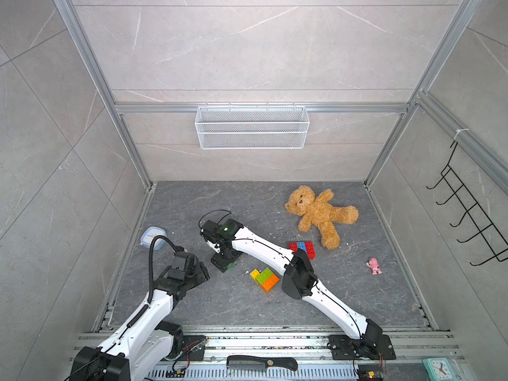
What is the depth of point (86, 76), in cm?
81.3
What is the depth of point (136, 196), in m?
1.175
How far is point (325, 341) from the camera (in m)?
0.768
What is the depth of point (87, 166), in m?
0.798
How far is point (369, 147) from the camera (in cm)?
110.4
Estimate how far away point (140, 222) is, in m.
1.098
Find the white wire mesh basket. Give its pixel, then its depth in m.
(283, 130), 0.900 m
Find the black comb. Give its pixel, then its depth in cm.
(234, 361), 72.7 cm
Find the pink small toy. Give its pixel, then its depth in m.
(372, 263), 0.919 m
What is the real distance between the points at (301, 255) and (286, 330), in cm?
34.5
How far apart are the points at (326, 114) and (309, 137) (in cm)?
12.4
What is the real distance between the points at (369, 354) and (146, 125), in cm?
115.1
